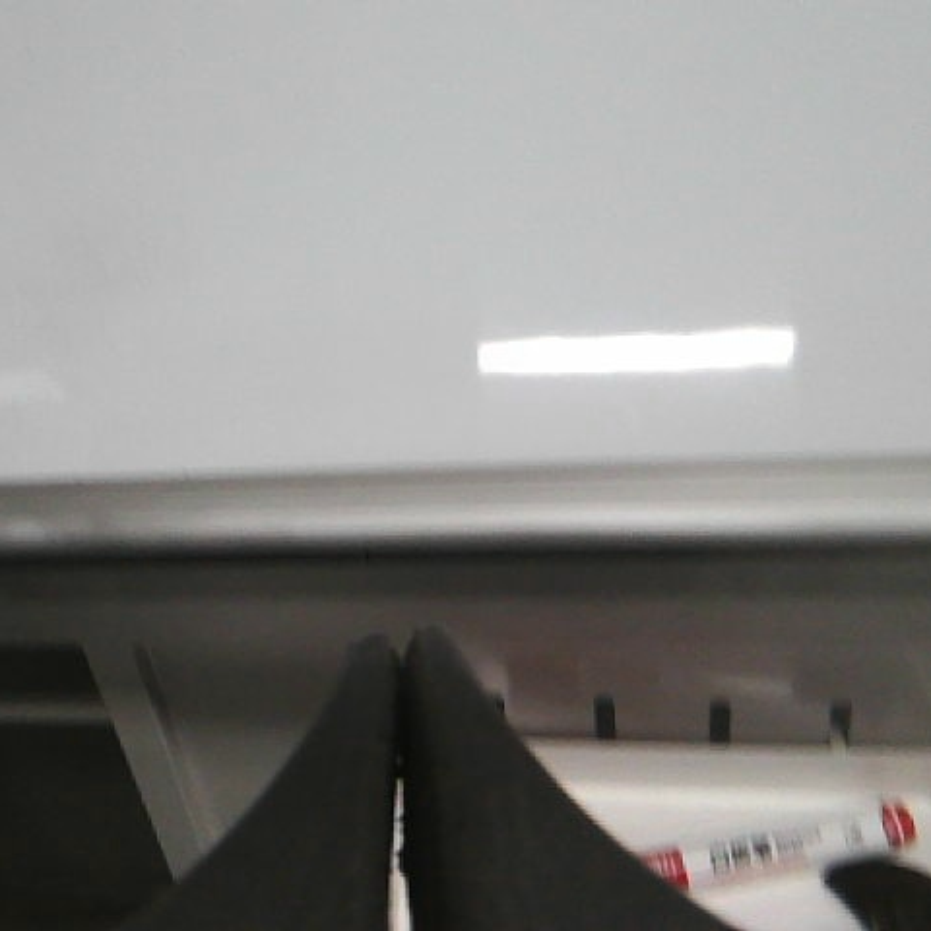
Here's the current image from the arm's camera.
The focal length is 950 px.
1. If the pink marker at (751, 854) slid sideways at a constant speed, which way, right or left, would get it out of the photo sooner?
right
2. Which way does the white tray at (660, 796) travel if it's shoved outward, away from the photo's middle, right or left?
right
